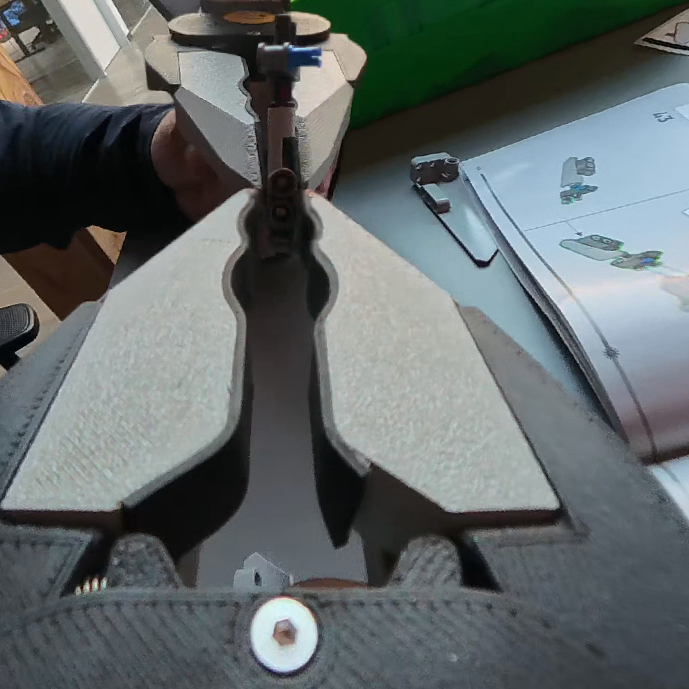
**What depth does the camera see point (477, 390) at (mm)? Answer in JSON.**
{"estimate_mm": 84}

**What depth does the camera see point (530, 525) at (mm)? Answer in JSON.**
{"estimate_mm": 71}

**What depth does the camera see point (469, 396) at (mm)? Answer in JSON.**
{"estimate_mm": 83}

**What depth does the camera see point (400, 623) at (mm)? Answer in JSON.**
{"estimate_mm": 57}

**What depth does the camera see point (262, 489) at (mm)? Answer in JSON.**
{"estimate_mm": 224}

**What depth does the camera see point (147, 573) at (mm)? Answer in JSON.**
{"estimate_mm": 60}

